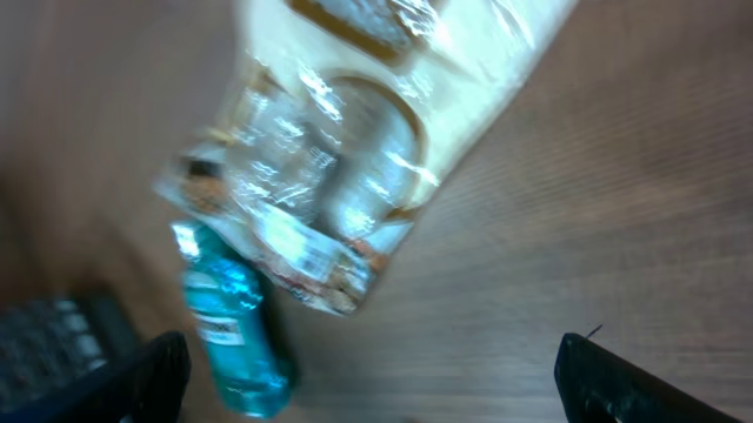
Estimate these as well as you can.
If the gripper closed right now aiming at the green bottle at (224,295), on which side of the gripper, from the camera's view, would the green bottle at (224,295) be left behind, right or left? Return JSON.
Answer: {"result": "left"}
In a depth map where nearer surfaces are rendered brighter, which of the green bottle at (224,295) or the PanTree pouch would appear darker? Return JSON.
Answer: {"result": "the green bottle"}
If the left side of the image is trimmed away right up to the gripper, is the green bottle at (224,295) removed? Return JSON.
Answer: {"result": "yes"}
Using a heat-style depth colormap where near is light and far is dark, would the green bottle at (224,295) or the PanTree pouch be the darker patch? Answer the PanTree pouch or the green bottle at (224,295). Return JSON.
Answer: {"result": "the green bottle"}
